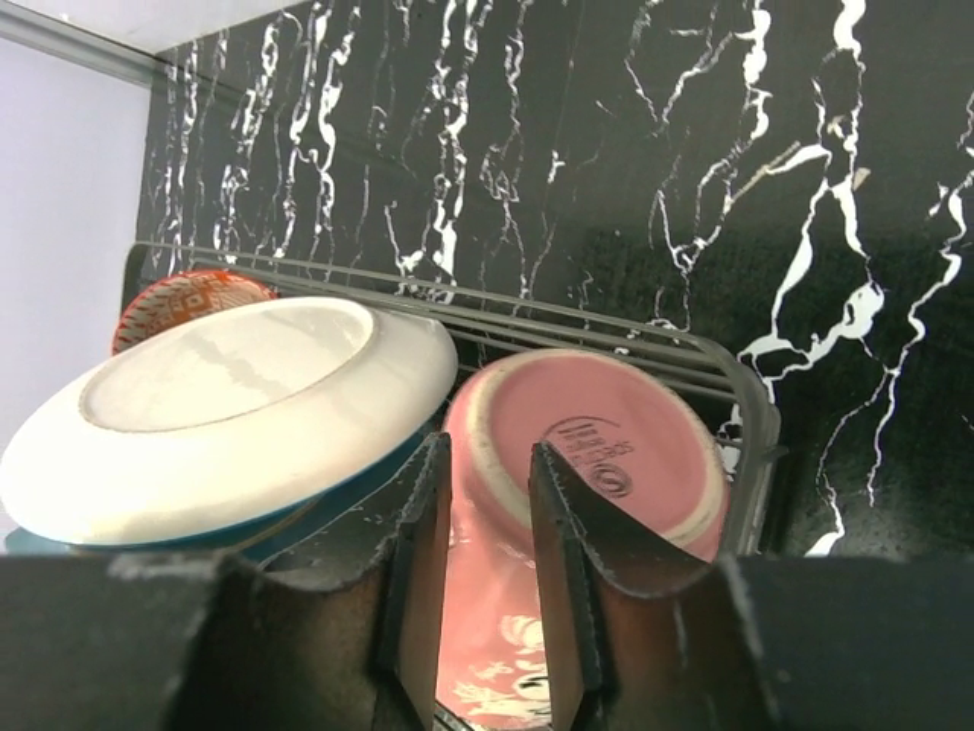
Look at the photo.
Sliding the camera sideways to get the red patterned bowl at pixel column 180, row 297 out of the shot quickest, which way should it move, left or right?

right

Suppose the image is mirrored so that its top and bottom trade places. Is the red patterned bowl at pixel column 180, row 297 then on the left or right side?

left

